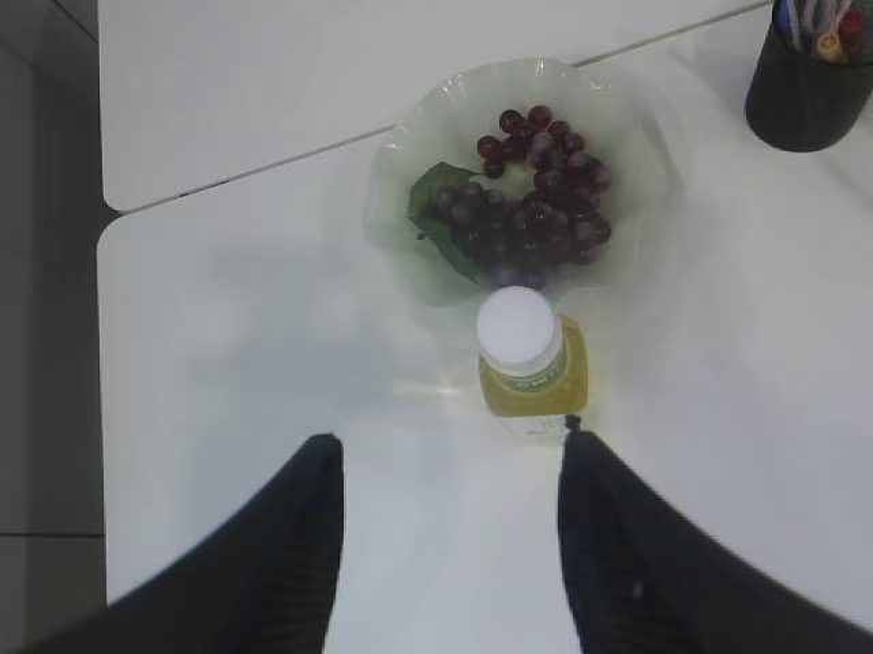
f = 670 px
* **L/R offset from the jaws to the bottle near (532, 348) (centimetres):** 4 to the right
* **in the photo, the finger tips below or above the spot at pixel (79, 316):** below
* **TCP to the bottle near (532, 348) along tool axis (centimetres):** 18
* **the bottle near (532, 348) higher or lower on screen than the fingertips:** higher
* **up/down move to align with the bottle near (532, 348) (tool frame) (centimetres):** 5 down
